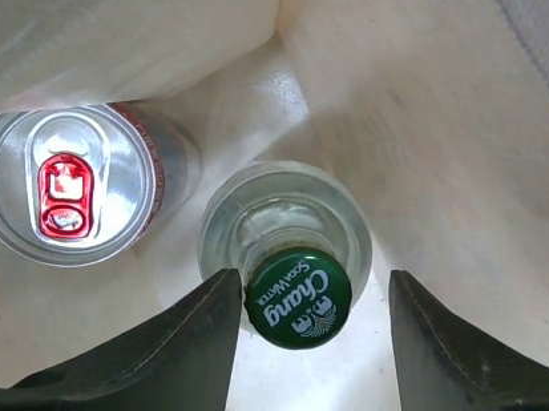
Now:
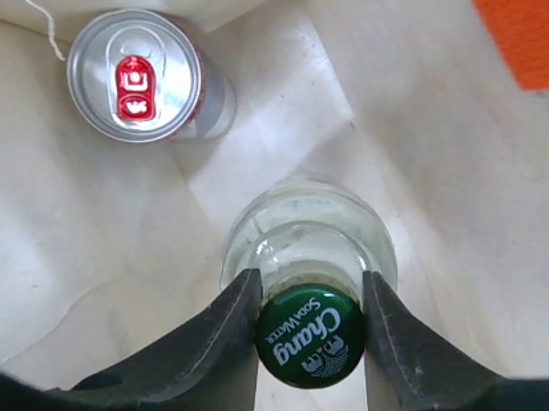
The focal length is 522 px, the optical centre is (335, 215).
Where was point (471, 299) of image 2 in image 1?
out of view
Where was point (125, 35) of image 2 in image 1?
[51, 125]
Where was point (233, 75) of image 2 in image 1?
[198, 133]
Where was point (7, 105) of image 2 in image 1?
out of view
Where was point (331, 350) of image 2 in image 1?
on the gripper
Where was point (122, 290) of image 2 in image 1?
out of view
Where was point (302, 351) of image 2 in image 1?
on the gripper
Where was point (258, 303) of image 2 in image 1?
on the gripper
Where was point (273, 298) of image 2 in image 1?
on the gripper
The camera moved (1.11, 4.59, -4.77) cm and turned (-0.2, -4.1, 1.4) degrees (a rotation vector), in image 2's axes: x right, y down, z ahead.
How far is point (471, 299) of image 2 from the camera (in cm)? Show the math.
In image 1: out of view, so can't triangulate
Depth ≈ 26.5 cm
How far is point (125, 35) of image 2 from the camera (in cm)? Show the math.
In image 1: (51, 125)
Lens distortion: small
Corrected for the turn = (51, 125) rotated by (0.2, 4.1, -1.4) degrees = (95, 133)
Shift in y = 133 - 35 = 98 px
Pixels from centre = 133 - 215 = -82 px
Depth = (focal length × move down - pixels from centre × move ahead) / shift = (522 × 4.59 - (-82) × (-4.77)) / 98 = (2395.98 - 391.14) / 98 = 2004.84 / 98 = 20.5 cm
